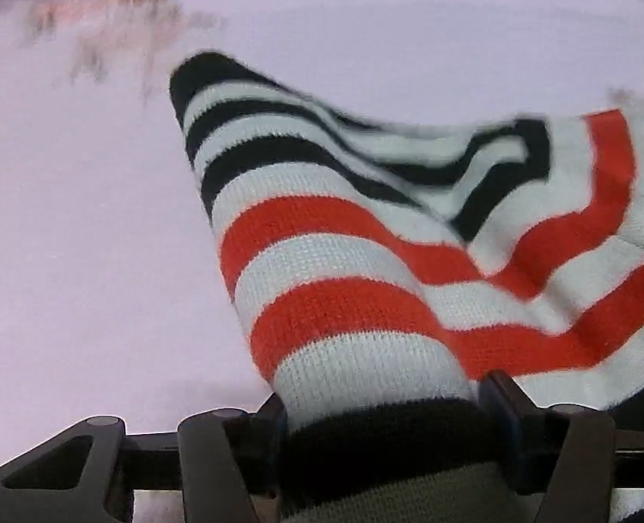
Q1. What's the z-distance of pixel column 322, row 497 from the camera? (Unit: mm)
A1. That's 106 millimeters.

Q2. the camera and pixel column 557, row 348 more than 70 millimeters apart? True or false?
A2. True.

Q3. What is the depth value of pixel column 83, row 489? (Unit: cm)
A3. It's about 7.4 centimeters away.

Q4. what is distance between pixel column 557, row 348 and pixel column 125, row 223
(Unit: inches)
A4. Somewhere around 7.6 inches.

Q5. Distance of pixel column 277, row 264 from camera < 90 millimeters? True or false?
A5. False.

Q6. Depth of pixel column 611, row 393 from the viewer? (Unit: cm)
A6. About 16.5 centimeters.

